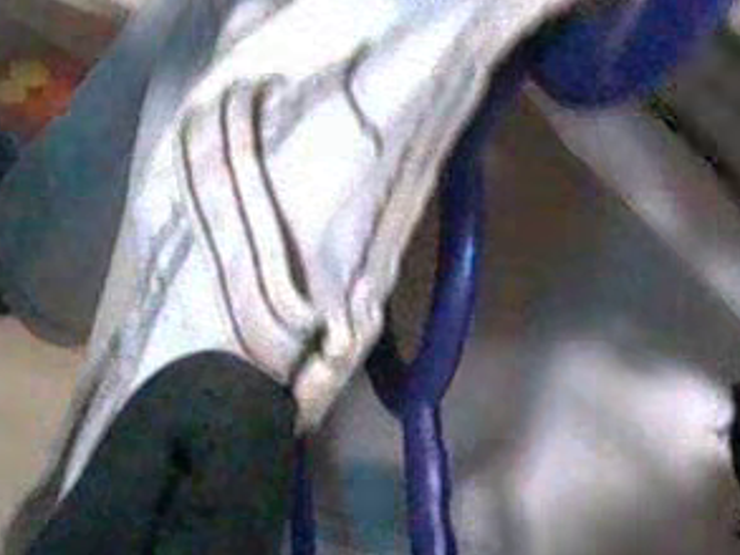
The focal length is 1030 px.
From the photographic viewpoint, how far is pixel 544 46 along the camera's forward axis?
0.08 m

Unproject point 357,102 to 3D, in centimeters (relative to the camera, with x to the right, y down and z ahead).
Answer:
(-0.1, -1.7, 9.8)

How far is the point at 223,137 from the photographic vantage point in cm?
10.8

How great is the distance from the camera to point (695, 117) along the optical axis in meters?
0.08

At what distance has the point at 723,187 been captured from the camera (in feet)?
0.30

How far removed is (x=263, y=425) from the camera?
0.09 metres

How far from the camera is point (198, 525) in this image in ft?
0.24

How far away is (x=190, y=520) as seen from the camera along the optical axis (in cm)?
7.2

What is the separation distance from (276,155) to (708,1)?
1.98 inches

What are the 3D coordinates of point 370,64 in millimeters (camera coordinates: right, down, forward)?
(0, -21, 102)

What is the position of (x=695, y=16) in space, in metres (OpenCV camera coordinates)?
(0.021, -0.016, 0.064)

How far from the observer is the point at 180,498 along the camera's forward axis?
7.4cm

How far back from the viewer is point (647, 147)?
0.09 m

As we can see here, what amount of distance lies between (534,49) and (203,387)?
0.04 m
